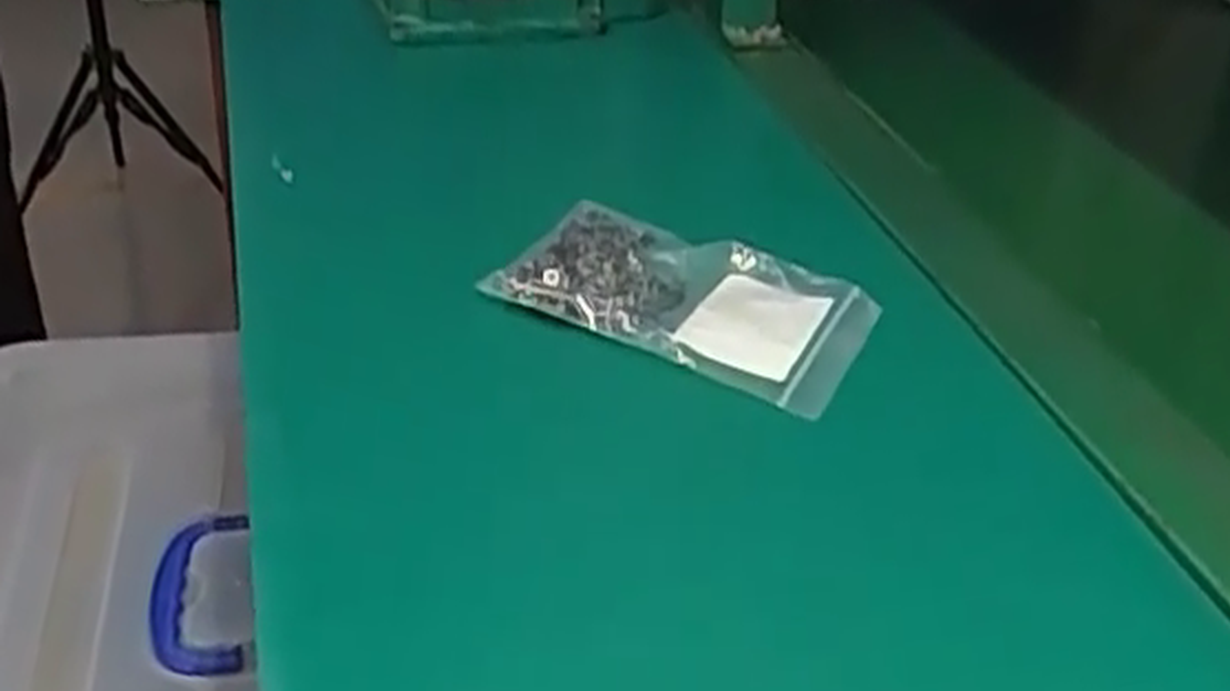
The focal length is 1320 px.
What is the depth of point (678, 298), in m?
0.553
